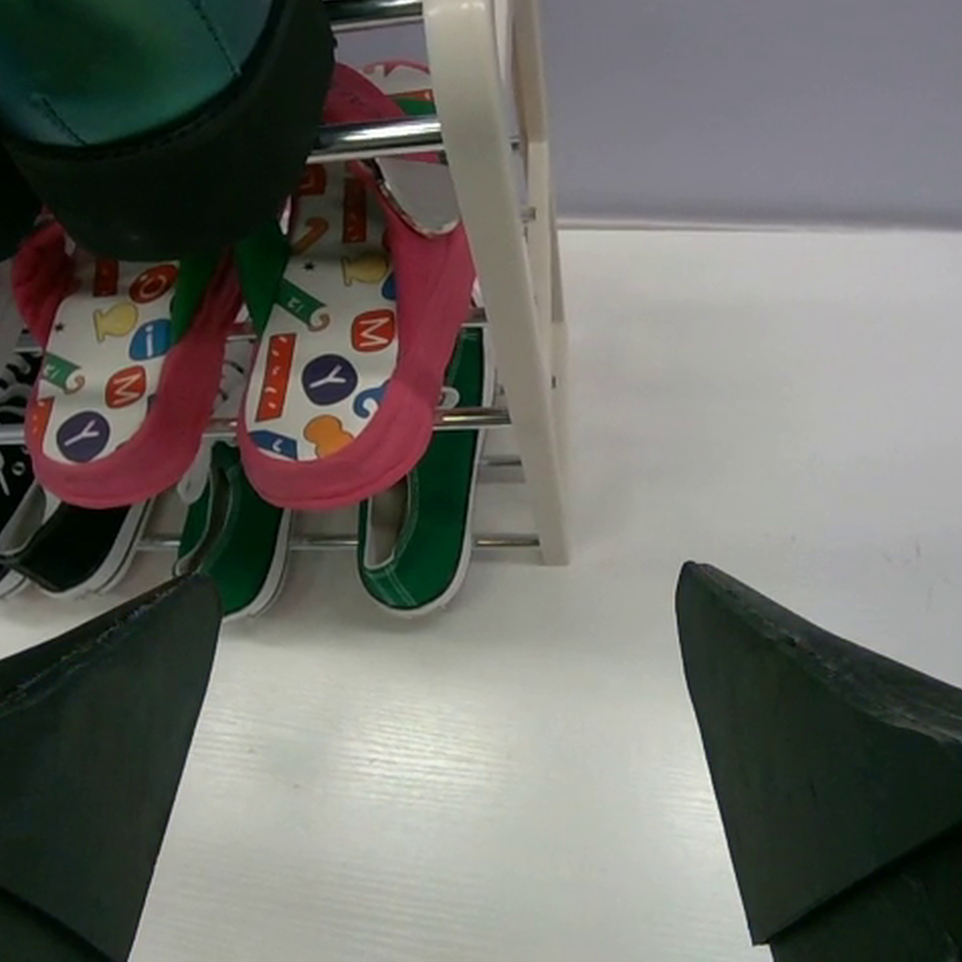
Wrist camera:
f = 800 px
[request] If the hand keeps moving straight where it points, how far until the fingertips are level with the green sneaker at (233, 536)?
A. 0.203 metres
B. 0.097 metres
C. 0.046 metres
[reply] A
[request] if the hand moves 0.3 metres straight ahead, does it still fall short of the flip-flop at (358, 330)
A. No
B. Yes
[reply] A
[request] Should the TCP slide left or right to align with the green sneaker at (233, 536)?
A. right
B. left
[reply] B
